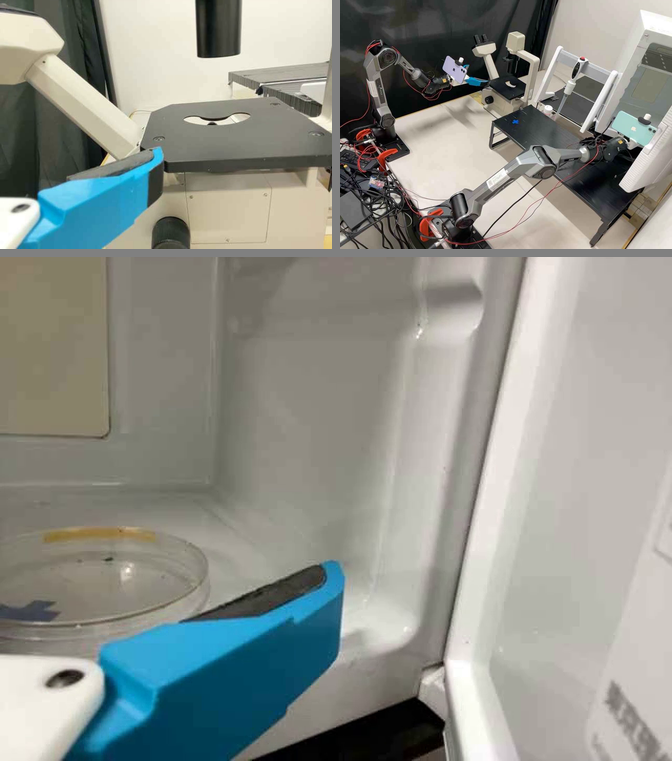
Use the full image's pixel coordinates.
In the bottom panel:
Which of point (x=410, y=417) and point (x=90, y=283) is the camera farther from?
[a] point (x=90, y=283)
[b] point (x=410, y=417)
a
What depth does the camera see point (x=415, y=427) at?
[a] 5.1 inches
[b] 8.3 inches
b
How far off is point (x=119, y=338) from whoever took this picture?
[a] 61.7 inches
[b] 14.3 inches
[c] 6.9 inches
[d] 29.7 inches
b
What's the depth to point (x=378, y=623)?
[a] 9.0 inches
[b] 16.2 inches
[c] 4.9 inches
a
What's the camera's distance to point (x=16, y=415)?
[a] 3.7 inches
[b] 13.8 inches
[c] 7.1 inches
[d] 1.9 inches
b
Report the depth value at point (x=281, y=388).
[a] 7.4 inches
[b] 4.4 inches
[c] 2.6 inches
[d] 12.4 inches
d
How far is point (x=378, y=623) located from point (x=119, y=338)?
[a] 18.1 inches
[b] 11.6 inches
b
